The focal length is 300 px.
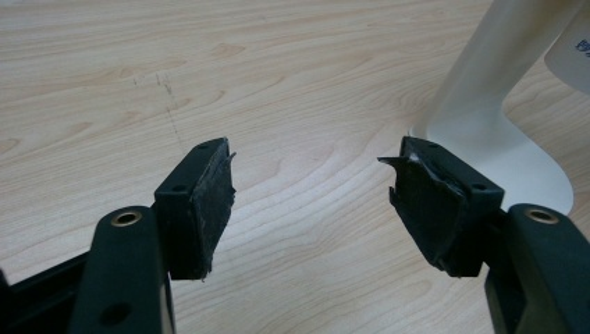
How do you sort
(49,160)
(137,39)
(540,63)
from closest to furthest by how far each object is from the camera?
1. (49,160)
2. (137,39)
3. (540,63)

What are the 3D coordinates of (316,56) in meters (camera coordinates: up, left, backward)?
(0.125, -0.026, -0.342)

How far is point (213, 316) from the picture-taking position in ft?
0.571

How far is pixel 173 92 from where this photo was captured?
28.1 centimetres

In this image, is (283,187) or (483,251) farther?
(283,187)

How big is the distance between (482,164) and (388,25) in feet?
0.803

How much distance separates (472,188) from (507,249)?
0.016 meters

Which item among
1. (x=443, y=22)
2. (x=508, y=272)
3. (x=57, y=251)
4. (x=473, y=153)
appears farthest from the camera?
(x=443, y=22)

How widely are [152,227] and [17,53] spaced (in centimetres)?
34.2

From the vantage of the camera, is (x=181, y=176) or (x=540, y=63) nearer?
(x=181, y=176)

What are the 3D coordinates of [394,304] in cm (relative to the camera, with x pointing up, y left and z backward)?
(-8.7, -6.4, -19.0)

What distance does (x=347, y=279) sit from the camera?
19.6 cm

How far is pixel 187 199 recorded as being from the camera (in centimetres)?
7.3

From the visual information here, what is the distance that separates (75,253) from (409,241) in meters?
0.222

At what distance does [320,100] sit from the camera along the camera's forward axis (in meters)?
0.297

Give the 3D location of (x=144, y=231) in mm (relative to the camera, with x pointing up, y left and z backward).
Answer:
(-15, 34, -67)

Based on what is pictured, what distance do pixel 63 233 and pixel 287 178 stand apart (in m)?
0.154

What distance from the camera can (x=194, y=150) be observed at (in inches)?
3.86

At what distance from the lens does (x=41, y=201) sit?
0.204m

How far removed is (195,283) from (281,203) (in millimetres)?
78

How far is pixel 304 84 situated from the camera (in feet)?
1.017

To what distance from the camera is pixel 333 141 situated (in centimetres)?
26.7

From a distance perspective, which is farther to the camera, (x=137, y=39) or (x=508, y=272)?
(x=137, y=39)
